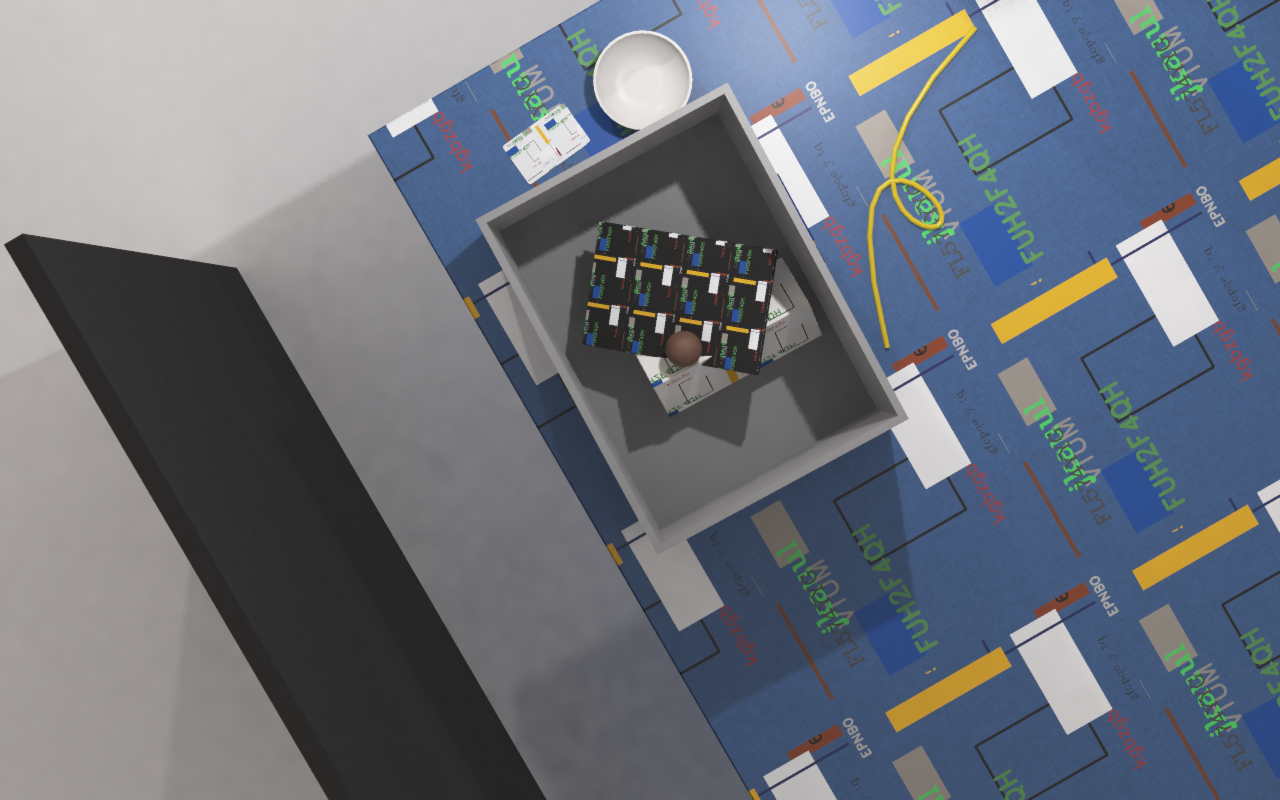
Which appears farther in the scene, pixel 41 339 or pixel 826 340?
pixel 41 339

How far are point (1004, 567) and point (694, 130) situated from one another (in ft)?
2.01

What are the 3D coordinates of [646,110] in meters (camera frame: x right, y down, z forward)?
(0.007, -0.329, 2.703)

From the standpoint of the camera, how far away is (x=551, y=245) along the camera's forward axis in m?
2.71

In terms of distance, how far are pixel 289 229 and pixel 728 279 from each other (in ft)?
3.06

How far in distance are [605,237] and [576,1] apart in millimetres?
777

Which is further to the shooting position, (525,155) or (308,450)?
(308,450)

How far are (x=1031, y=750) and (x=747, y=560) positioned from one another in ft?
1.29

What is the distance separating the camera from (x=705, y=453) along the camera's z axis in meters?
2.72

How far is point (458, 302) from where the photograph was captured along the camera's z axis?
3324 millimetres

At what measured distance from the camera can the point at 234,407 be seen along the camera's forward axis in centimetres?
270.6

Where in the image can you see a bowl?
[642, 78]

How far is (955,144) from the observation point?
270.9 centimetres

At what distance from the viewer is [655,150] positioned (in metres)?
2.71

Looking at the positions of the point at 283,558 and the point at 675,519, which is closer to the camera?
the point at 283,558

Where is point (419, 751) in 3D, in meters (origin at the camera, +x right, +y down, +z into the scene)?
(-0.243, 0.388, 2.625)

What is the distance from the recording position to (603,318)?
104.04 inches

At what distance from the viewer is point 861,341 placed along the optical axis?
8.187 ft
